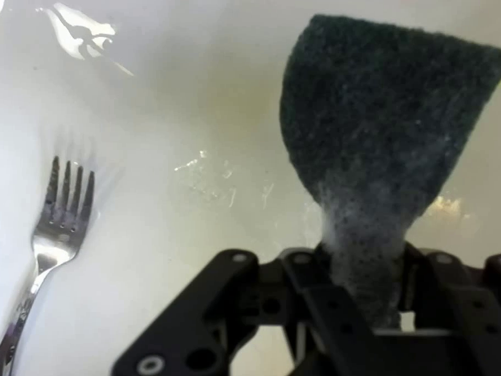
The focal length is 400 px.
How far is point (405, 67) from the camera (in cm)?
11.5
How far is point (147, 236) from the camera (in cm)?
24.8
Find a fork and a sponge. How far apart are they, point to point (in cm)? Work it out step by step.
Fork: at (63, 224), depth ≈ 23.7 cm
Sponge: at (388, 86), depth ≈ 11.7 cm
Offset across the image ≈ 16.6 cm
Depth offset = 23.7 − 11.7 = 12.0 cm
Distance = √(offset across the image² + depth offset²) = √(16.6² + 12.0²) = 20.5 cm
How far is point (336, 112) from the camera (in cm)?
12.4
